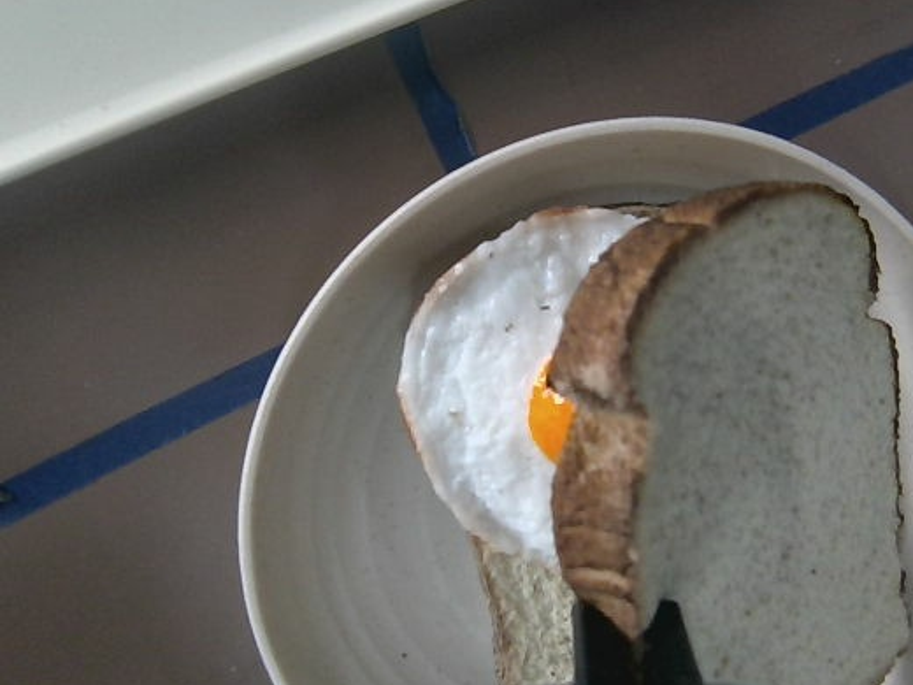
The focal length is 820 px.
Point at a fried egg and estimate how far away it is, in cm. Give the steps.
Location: (485, 418)
Opposite edges: (462, 524), (539, 212)
Size in pixels = √((539 - 462)² + (524 - 212)²) = 321 px
Actual size ≈ 7.7 cm
Depth = focal length · actual size / size in pixels = 820 · 7.7 / 321 = 19.7 cm
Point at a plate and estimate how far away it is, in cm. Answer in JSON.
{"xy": [364, 598], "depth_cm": 21.2}
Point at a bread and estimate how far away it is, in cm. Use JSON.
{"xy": [727, 487], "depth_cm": 15.5}
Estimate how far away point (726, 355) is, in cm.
15.0
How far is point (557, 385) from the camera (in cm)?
14.6
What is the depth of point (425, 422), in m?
0.19
